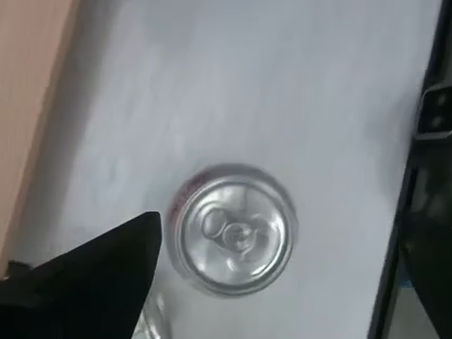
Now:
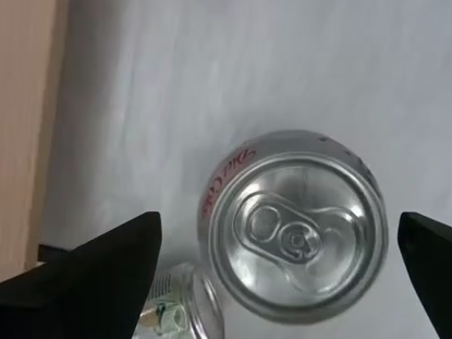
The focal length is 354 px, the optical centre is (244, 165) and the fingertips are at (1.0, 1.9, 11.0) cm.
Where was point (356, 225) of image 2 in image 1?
[276, 228]
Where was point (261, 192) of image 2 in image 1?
[214, 202]
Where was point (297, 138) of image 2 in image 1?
[242, 167]
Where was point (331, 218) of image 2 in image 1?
[259, 223]
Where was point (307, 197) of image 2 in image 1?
[245, 207]
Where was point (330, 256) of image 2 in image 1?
[258, 249]
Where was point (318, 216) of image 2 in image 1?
[250, 221]
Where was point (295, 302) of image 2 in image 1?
[233, 281]
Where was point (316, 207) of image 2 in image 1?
[249, 214]
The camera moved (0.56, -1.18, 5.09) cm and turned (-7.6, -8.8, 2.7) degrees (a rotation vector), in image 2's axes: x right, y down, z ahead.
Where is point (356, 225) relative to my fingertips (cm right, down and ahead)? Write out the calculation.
In image 1: (276, 228)
Lens distortion: small
With the camera's turn undone = (276, 228) rotated by (7.6, 8.8, -2.7) degrees = (333, 178)
Shift in y = 178 - 225 = -47 px
Pixels from centre = 178 - 165 = 13 px
Depth = (focal length * move down - pixels from centre * move ahead) / shift = (354 * (-1.18) - 13 * 5.09) / (-47) = (-417.72 - 66.17) / (-47) = -483.89 / (-47) = 10.3 cm
Right of the camera = (x - centre x) * depth / focal length = (356 - 244) * 10.3 / 354 = 3.3 cm
Down from the camera = (y - centre y) * depth / focal length = (225 - 165) * 10.3 / 354 = 1.7 cm
Offset = (right, down, depth) - fingertips = (3.3, 1.7, 10.3) - (1.0, 1.9, 11.0) = (2.3, -0.2, -0.7) cm
Would the fingertips close on that exact spot? maybe
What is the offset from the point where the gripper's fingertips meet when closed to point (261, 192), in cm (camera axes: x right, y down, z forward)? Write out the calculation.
In image 1: (214, 202)
Lens distortion: small
With the camera's turn undone = (214, 202) rotated by (7.6, 8.8, -2.7) degrees = (269, 155)
Shift in y = 155 - 192 = -37 px
Pixels from centre = 155 - 165 = -10 px
Depth = (focal length * move down - pixels from centre * move ahead) / shift = (354 * (-1.18) - (-10) * 5.09) / (-37) = (-417.72 - (-50.9)) / (-37) = -366.82 / (-37) = 9.9 cm
Right of the camera = (x - centre x) * depth / focal length = (261 - 244) * 9.9 / 354 = 0.5 cm
Down from the camera = (y - centre y) * depth / focal length = (192 - 165) * 9.9 / 354 = 0.8 cm
Offset = (right, down, depth) - fingertips = (0.5, 0.8, 9.9) - (1.0, 1.9, 11.0) = (-0.5, -1.1, -1.1) cm
Would the fingertips close on that exact spot? maybe
